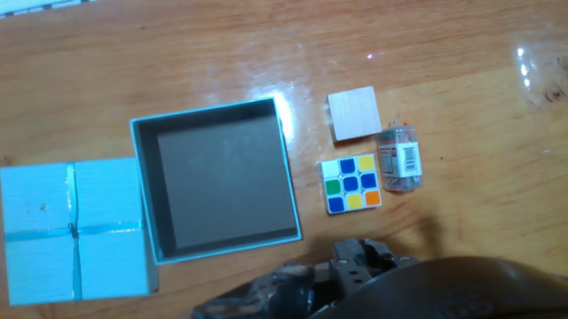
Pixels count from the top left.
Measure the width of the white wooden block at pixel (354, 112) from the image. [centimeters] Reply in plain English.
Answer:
I'd put it at 4.9 cm.
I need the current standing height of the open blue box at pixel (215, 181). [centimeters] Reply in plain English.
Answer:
It's 6.0 cm tall.
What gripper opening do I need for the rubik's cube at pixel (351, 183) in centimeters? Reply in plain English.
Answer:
I'd put it at 5.6 cm.
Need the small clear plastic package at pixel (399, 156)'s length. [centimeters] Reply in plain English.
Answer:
My estimate is 6.9 cm.
